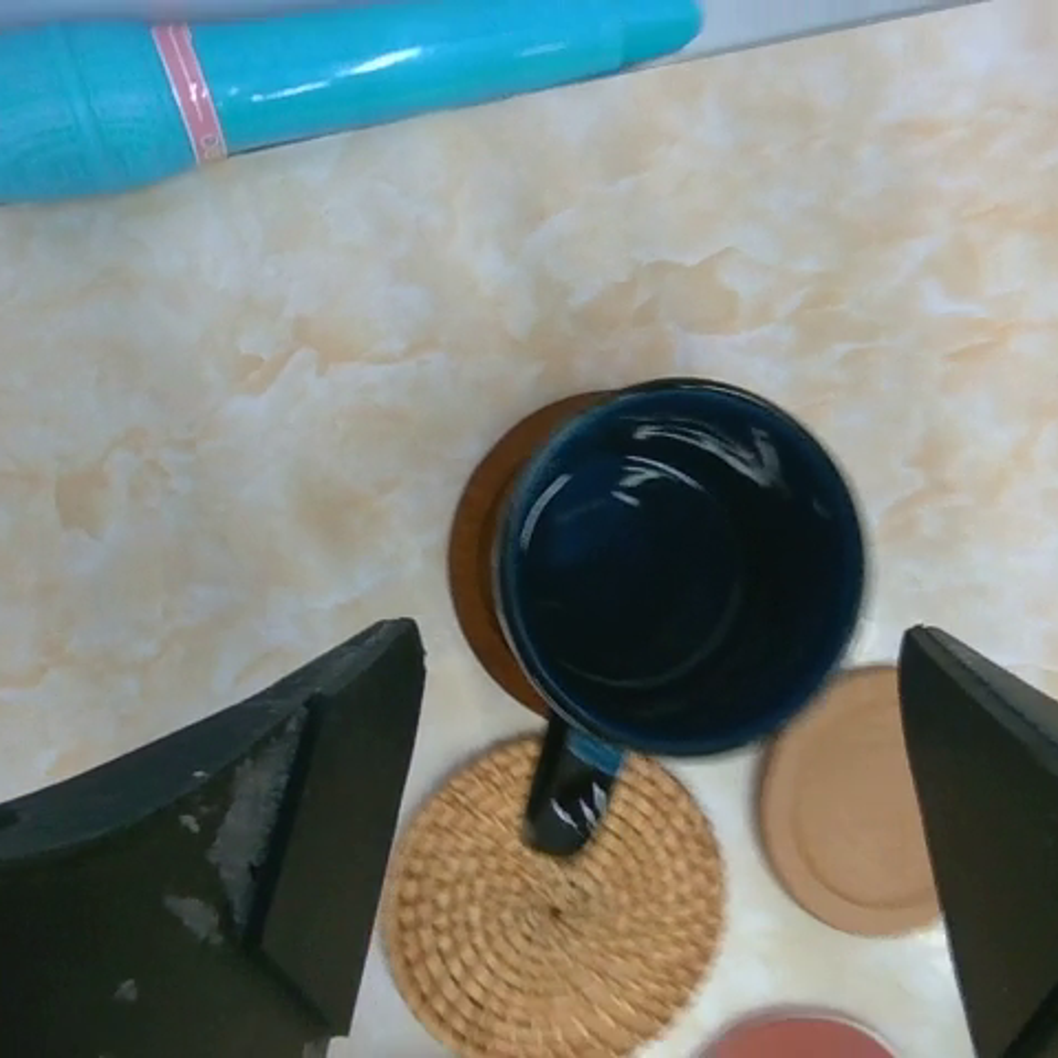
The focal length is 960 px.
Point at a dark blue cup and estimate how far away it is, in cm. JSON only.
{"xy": [679, 545], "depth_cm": 30.1}
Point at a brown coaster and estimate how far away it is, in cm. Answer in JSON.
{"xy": [549, 953], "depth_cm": 29.8}
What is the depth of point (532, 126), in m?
0.32
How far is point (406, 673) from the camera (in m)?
0.14
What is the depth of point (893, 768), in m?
0.32
